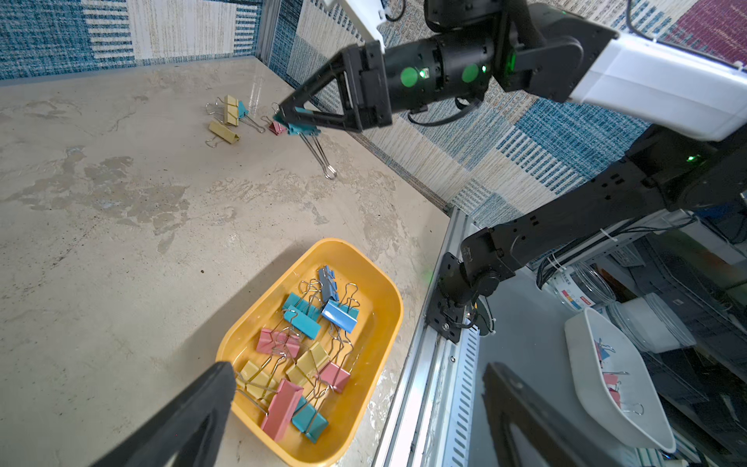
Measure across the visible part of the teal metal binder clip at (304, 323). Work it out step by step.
Physical span ≈ 5.2 cm
Opposite edges: (285, 310), (318, 333)
Span in the image = √((318 - 285)² + (333 - 310)²) = 40 px
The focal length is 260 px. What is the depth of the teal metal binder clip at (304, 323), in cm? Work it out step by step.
Depth = focal length × physical span / span in the image = 260 × 5.2 / 40 = 33.8 cm
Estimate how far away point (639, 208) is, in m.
0.326
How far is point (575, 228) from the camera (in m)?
0.364
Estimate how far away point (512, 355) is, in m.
0.519
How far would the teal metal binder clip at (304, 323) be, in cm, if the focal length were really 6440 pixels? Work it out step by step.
Depth = focal length × physical span / span in the image = 6440 × 5.2 / 40 = 837.2 cm
